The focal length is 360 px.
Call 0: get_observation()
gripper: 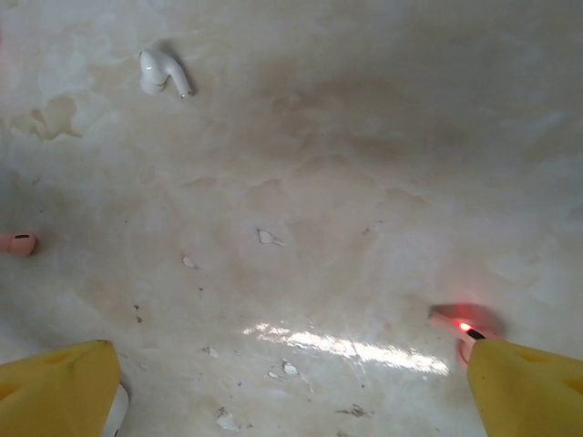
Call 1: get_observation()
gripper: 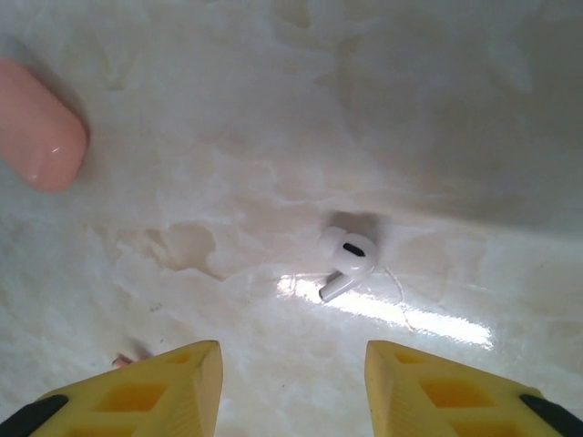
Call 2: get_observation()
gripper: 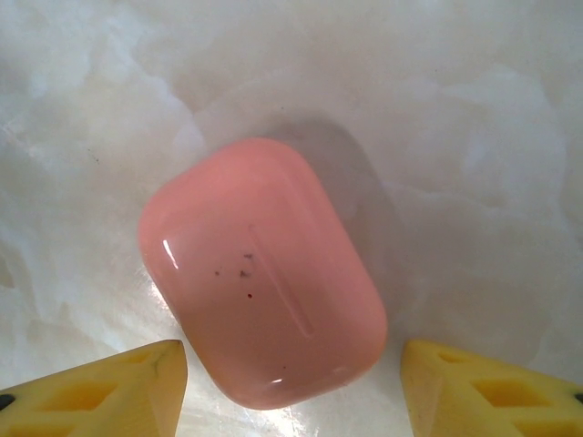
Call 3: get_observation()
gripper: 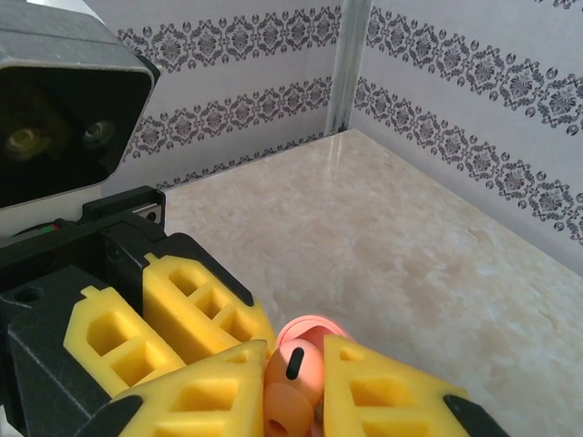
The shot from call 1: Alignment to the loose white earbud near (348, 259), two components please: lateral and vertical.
2.0 centimeters to the right and 0.3 centimeters up, roughly.

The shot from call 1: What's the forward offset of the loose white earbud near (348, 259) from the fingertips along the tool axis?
I'd say 4.4 centimeters.

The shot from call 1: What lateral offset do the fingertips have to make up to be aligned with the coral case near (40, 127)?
About 11.1 centimeters to the left.

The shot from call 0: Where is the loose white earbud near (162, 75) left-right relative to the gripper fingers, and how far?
7.0 centimeters to the left, more or less.

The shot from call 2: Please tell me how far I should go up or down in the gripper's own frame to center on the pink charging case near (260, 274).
Nudge it 3.2 centimeters up.

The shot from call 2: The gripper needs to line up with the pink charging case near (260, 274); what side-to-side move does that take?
Maybe 0.7 centimeters to the left.

